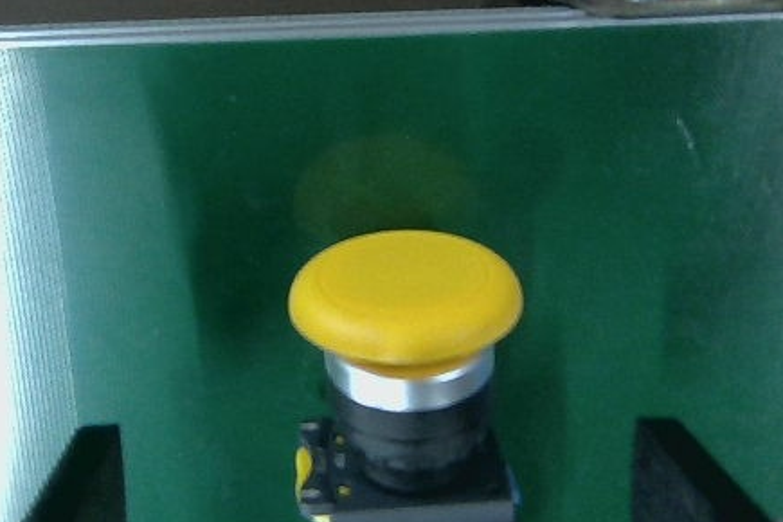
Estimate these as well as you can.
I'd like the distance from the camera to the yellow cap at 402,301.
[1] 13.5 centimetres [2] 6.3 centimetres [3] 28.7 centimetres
1
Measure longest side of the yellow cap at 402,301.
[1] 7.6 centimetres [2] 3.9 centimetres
2
